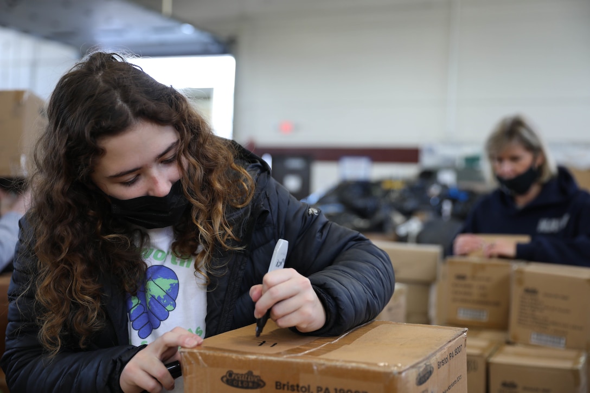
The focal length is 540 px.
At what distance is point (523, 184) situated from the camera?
2570mm

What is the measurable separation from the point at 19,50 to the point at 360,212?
6.26 m

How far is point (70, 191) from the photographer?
113 cm

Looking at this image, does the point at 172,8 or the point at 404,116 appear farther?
the point at 172,8

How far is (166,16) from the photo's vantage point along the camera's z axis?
19.0ft

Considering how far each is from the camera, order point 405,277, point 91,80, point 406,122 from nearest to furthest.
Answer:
point 91,80 < point 405,277 < point 406,122

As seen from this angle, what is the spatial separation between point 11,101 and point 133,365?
1686mm

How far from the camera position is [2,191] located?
227cm

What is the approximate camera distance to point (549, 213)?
2.57 m

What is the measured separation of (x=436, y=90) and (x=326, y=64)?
1485 millimetres

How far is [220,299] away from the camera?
106 cm

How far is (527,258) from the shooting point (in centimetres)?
230

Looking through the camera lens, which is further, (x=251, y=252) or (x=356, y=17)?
(x=356, y=17)

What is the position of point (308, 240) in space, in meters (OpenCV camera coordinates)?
(0.03, 0.09, 1.15)

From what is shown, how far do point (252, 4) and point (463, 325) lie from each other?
6.24m

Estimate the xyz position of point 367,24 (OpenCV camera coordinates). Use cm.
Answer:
(93, -221, 686)

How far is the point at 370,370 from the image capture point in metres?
0.65

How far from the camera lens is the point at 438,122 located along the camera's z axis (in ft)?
21.2

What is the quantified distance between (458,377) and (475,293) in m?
1.40

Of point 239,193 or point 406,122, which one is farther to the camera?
point 406,122

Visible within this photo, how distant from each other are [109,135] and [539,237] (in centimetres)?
200

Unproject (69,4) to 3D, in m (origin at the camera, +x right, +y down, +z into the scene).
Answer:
(-2.52, -2.15, 6.01)

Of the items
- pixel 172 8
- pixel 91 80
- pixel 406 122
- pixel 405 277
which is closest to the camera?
pixel 91 80
